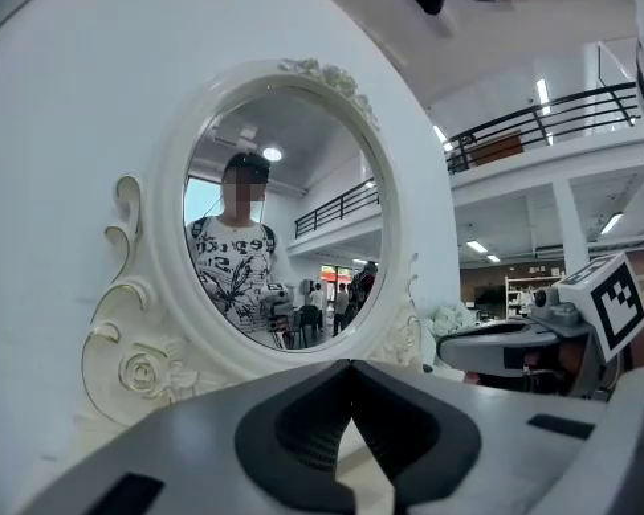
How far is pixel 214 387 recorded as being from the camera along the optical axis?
0.744ft

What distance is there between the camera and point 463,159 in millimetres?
2812

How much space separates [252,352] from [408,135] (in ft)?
2.94

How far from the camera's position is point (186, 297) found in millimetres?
224

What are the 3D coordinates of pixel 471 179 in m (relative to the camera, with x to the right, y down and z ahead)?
(2.290, -1.258, 2.495)

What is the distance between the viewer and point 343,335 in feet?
1.24

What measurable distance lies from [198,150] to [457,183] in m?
3.55

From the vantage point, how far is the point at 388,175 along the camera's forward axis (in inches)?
20.36

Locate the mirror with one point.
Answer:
[278, 211]

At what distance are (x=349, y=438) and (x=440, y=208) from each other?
0.92 metres

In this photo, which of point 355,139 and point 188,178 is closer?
point 188,178

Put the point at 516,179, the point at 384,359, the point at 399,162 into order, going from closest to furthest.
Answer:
the point at 384,359 < the point at 399,162 < the point at 516,179

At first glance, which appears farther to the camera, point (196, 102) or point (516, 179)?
point (516, 179)

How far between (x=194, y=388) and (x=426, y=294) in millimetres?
606

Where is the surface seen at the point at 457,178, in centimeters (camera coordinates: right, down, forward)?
(218.2, -133.4, 269.3)

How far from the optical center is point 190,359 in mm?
217

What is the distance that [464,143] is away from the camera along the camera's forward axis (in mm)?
2792

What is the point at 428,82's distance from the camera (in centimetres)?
299.8
